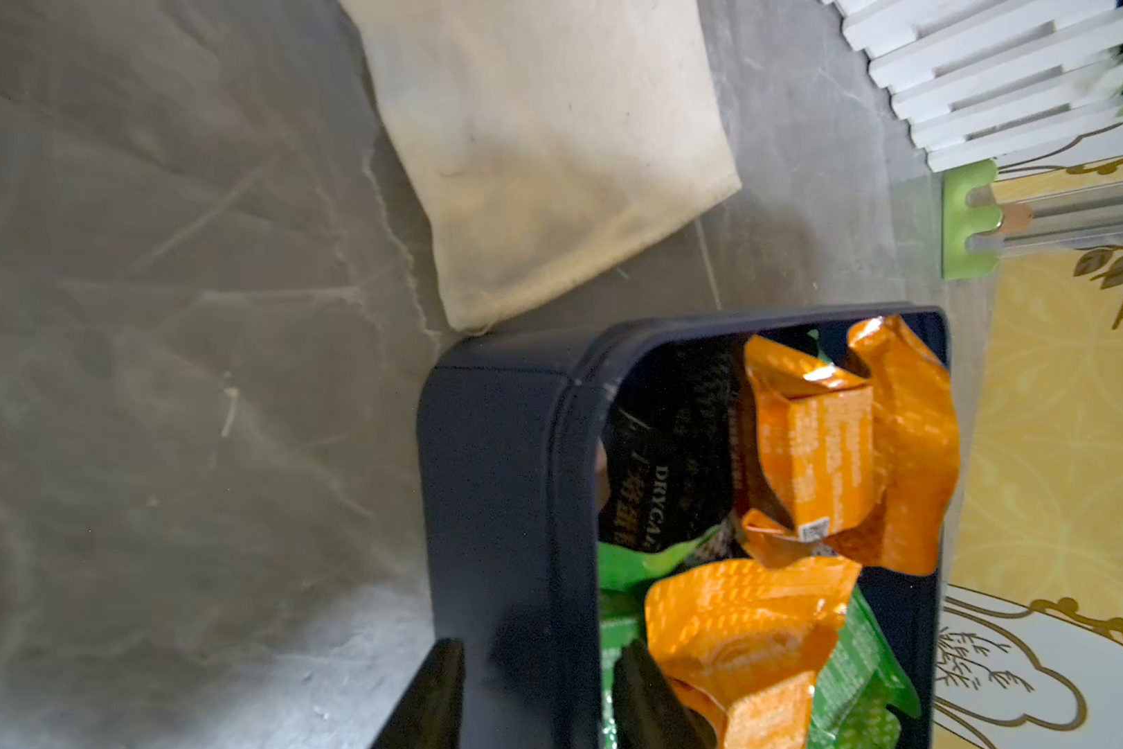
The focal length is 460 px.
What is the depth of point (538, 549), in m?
0.076
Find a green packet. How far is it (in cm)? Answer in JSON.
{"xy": [863, 682], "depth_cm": 15.6}
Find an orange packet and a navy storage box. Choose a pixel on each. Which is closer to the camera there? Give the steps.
Orange packet: at (895, 541), depth: about 12.3 cm
Navy storage box: at (525, 625), depth: about 8.1 cm
Comparison: 8.1 < 12.3
Closer: navy storage box
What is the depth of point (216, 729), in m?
0.094
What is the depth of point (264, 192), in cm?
9.3
